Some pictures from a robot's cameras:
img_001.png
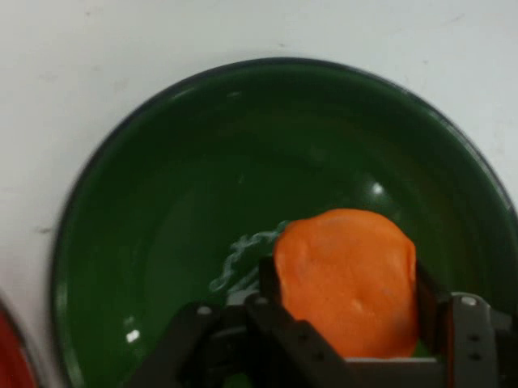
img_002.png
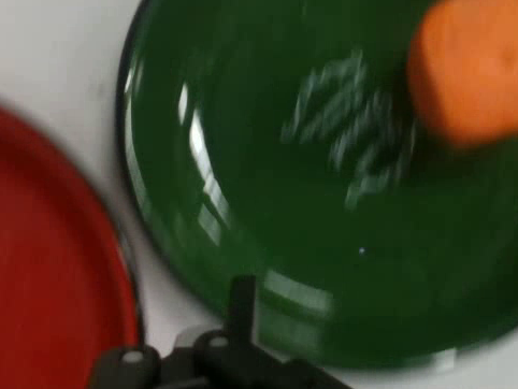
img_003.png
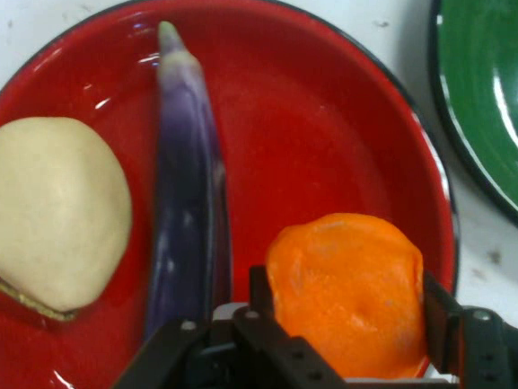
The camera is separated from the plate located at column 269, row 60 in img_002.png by 31.0 centimeters.
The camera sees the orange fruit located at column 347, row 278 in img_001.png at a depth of 16.6 centimeters.
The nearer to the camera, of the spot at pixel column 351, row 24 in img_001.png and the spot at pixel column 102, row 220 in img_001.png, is the spot at pixel column 102, row 220 in img_001.png.
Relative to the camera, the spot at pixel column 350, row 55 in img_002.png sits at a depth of 30.8 centimeters.
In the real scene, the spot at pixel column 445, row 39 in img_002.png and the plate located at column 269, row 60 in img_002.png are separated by 8.7 centimeters, point to point.
